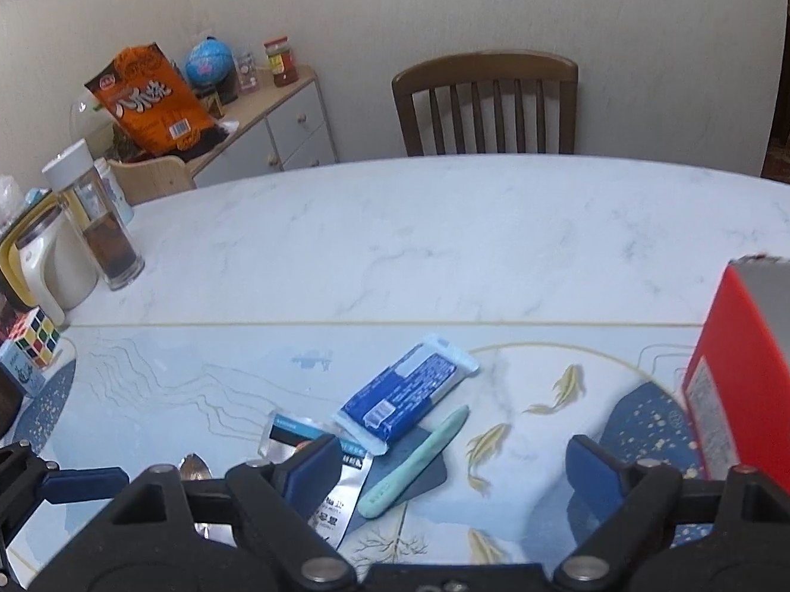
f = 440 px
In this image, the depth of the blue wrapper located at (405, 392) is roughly 28.6 centimeters.
